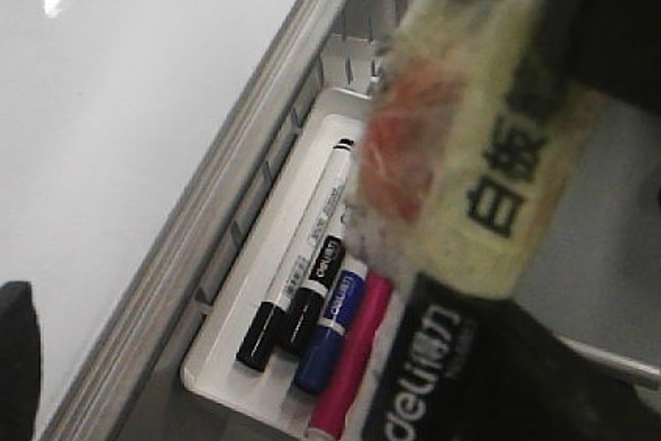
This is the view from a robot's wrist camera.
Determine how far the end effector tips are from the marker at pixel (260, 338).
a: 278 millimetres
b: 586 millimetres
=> a
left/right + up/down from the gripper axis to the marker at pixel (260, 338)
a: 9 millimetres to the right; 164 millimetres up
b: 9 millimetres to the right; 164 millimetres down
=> b
